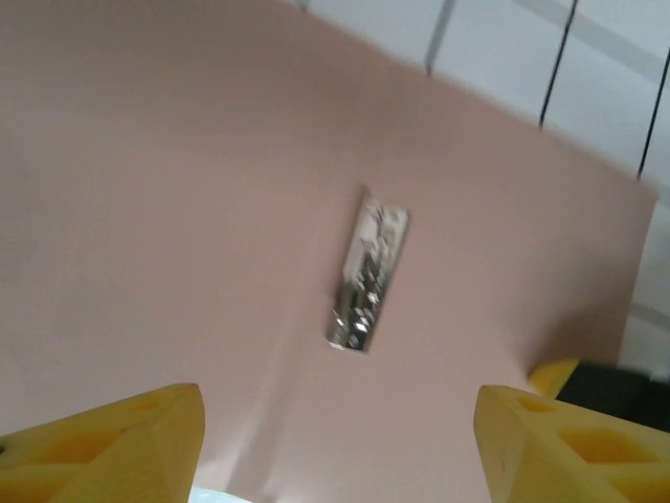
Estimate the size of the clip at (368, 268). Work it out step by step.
Physical span ≈ 10.1 cm
Endpoints: (345, 349), (387, 203)
Apparent span = √((387 - 345)² + (349 - 203)²) = 152 px
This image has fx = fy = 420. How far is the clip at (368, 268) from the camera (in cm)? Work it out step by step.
Distance from the camera = focal length · physical span / apparent span = 420 · 10.1 / 152 = 27.9 cm
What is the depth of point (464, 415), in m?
0.28
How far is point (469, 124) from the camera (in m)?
0.30
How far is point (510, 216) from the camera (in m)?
0.30
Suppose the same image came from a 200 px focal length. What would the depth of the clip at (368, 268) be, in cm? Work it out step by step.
Distance from the camera = focal length · physical span / apparent span = 200 · 10.1 / 152 = 13.3 cm
